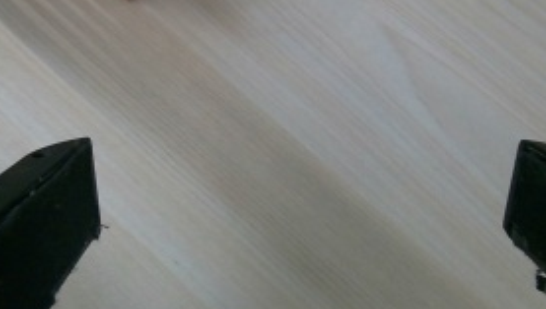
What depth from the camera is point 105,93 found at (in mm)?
197

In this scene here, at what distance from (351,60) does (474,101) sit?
0.197 ft

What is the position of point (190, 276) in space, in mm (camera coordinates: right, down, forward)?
(-36, 53, 190)

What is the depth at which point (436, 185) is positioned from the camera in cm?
19.6

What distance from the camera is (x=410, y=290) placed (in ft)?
0.63

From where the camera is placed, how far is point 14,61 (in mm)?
197

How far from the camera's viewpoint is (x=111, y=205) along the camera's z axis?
192 mm

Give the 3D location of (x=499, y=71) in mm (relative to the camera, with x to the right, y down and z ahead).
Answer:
(107, -39, 202)

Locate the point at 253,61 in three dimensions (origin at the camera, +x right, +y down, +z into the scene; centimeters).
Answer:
(-0.9, -4.4, 20.0)

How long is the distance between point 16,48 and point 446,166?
0.21 m

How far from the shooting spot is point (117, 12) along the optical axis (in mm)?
200

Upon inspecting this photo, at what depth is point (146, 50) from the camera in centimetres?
19.9

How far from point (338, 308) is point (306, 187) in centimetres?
5.3

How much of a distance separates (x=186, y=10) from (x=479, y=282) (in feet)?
0.60

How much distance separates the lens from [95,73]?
7.77 inches

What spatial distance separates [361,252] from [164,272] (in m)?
0.09

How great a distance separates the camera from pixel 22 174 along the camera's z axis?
73 mm
